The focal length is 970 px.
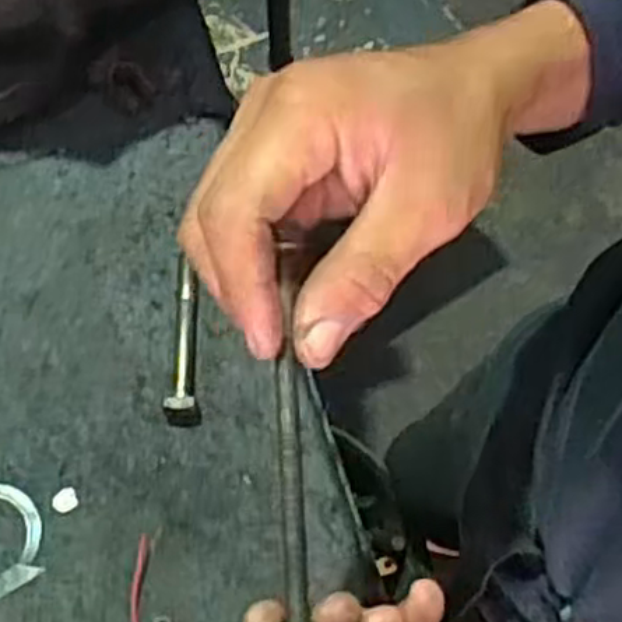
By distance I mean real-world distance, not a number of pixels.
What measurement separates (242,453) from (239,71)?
605 millimetres

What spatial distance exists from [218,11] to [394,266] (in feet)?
2.994

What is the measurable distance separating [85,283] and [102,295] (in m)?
0.015

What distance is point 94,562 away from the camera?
604mm

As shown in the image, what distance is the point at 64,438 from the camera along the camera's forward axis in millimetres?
632

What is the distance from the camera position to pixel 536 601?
1.748 ft

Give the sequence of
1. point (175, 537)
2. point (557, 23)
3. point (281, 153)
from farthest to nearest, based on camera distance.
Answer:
point (175, 537) → point (557, 23) → point (281, 153)

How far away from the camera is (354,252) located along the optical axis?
12.13 inches

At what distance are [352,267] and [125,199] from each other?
0.403 metres

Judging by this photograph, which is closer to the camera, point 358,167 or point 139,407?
point 358,167

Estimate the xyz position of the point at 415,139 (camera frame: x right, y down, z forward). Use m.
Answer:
(0.033, -0.055, 0.307)

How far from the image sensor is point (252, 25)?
1.152m

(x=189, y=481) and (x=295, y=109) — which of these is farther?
(x=189, y=481)

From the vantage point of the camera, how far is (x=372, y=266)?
0.307 m

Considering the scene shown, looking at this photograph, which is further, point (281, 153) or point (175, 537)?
point (175, 537)

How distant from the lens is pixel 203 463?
0.632 meters

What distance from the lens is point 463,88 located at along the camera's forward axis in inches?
12.68

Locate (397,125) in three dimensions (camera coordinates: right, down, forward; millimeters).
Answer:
(27, -59, 305)

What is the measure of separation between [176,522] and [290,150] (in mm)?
382

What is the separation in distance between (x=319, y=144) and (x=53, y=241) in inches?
16.66

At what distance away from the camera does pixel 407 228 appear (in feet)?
1.009

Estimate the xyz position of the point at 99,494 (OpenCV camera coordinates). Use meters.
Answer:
(-0.132, 0.114, 0.619)

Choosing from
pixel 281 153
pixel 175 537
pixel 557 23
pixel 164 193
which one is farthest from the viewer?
pixel 164 193
